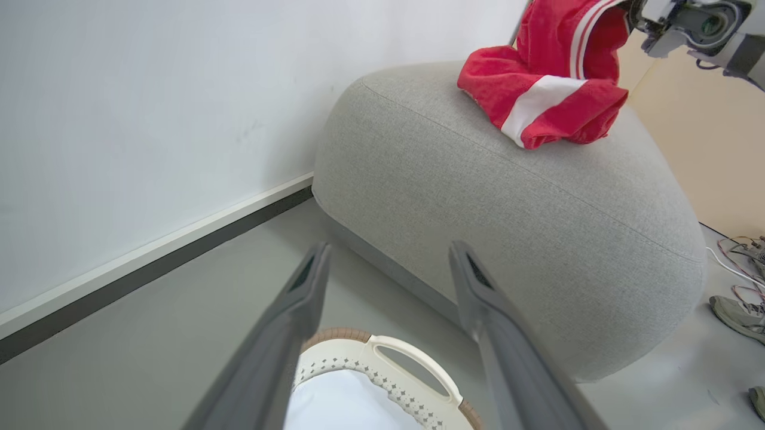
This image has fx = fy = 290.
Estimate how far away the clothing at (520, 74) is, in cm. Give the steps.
Real size ~ 18.3 cm
Opposite edges: (460, 74), (618, 74)
Size in pixels = 618 - 460 = 158 px
Distance from the camera = focal length * real size / size in pixels = 290 * 18.3 / 158 = 33.6 cm
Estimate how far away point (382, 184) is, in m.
0.424
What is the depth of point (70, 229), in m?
0.321
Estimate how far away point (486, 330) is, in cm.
7.5
